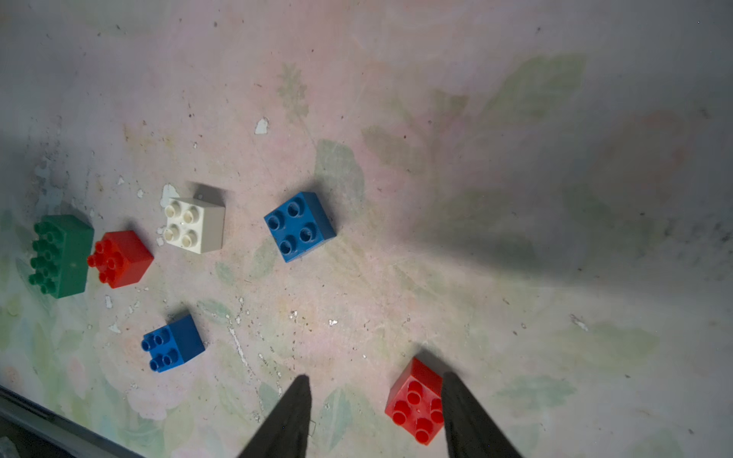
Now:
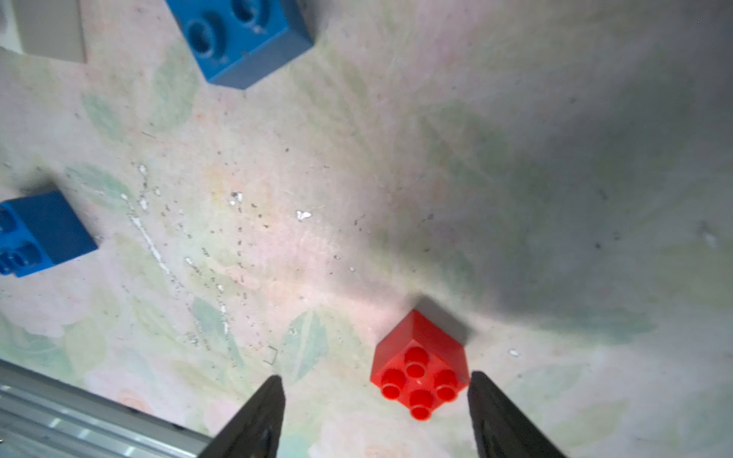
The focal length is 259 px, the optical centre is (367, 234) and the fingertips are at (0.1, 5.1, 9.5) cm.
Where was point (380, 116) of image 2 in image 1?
[372, 266]
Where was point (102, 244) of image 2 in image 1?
[208, 347]
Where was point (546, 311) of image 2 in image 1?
[497, 380]
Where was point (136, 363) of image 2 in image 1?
[212, 440]
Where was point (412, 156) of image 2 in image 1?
[393, 285]
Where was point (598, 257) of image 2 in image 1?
[517, 340]
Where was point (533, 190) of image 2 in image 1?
[464, 301]
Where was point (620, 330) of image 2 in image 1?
[553, 393]
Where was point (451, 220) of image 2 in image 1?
[421, 321]
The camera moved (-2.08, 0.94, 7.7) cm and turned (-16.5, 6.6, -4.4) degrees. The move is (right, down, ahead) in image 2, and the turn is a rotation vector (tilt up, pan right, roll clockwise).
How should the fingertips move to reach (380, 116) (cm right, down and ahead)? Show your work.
In image 1: (372, 266)
Lens distortion: small, but non-square pixels can throw off triangulation
Depth by eye ≈ 9.5 cm
Right of the camera ≈ 0.4 cm
Down from the camera ≈ -4.1 cm
From the fingertips = (right, down, depth) - fingertips = (0.4, -4.1, 9.5) - (0.1, 5.1, 9.5) = (0.3, -9.2, 0.0) cm
Would the fingertips close on that exact spot? no
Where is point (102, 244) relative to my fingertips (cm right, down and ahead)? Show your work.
In image 1: (208, 347)
Lens distortion: small
With the camera's turn undone = (208, 347) rotated by (16.5, -6.6, 4.4) degrees = (172, 258)
Disparity in x = 172 - 102 = 70 px
Pixels from centre = 172 - 367 = -195 px
Depth = (focal length × move right - pixels from centre × move ahead) / disparity = (259 × (-2.08) - (-195) × 7.7) / 70 = (-538.72 - (-1501.5)) / 70 = 962.78 / 70 = 13.8 cm
Right of the camera ≈ -14.2 cm
Down from the camera ≈ 0.4 cm
From the fingertips = (right, down, depth) - fingertips = (-14.2, 0.4, 13.8) - (0.1, 5.1, 9.5) = (-14.3, -4.7, 4.3) cm
Would the fingertips close on that exact spot? no
